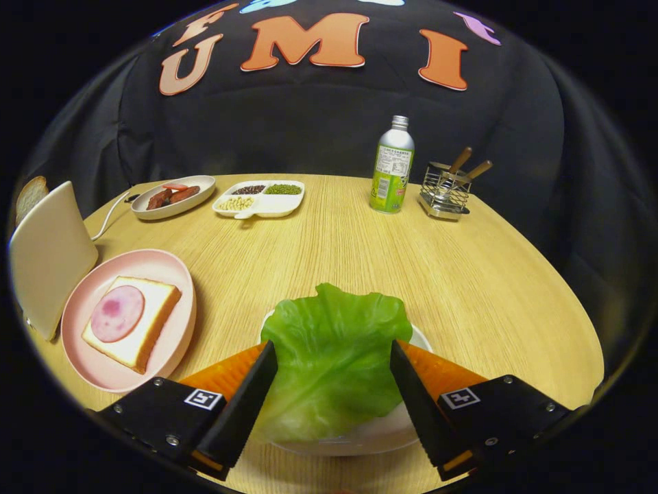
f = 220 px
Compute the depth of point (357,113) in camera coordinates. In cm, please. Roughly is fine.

54 centimetres.

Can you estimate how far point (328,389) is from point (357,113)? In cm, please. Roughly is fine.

70 centimetres.

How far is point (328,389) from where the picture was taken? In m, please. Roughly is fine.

0.12 metres.

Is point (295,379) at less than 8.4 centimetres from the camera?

Nope.

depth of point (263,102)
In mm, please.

534 millimetres.

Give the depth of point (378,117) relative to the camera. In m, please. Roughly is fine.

0.54 metres.

